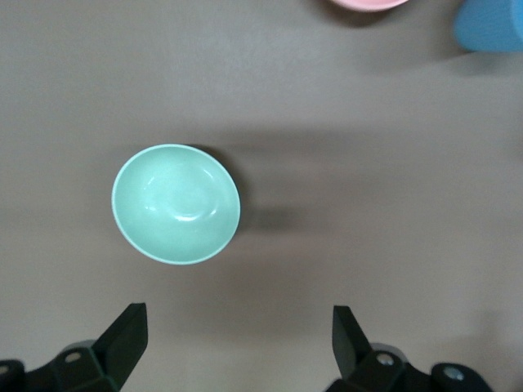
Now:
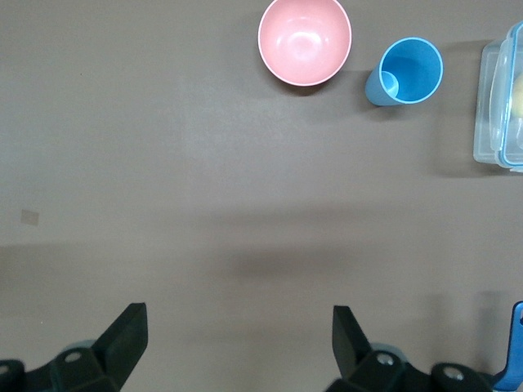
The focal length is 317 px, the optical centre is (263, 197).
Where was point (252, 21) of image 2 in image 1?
out of view
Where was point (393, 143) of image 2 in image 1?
[479, 111]
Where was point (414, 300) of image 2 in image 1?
[462, 315]
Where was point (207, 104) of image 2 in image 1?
[204, 33]
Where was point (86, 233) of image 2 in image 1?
[34, 213]
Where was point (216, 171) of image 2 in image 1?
[216, 137]
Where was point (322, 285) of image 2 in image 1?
[349, 293]
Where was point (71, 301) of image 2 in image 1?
[24, 296]
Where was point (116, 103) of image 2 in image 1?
[60, 21]
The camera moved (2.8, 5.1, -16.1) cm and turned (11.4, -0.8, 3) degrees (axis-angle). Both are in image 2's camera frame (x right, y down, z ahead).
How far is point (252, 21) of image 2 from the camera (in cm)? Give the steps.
Match in image 1: out of view, so can't triangulate
Estimated depth: about 50.1 cm
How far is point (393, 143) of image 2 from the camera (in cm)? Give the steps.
Match in image 1: (479, 111)
Lens distortion: small
Without the rotation = (479, 111) rotated by (-11.4, 0.8, -3) degrees = (474, 165)
Parallax in x = 474 - 393 = 81 px
Pixels from centre = 474 - 263 = 211 px
Depth = (focal length * move right - pixels from centre * move ahead) / parallax = (317 * 2.8 - 211 * (-16.1)) / 81 = (887.6 - (-3397.1)) / 81 = 4284.7 / 81 = 52.9 cm
